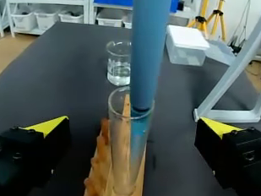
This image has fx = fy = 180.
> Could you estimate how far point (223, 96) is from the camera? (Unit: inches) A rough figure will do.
16
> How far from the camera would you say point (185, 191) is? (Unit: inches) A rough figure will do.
9
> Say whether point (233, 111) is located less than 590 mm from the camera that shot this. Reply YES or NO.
YES.
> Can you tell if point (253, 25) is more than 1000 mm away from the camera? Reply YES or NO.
YES.
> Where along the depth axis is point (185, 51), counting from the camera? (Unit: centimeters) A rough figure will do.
45
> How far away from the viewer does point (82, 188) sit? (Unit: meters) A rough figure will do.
0.23
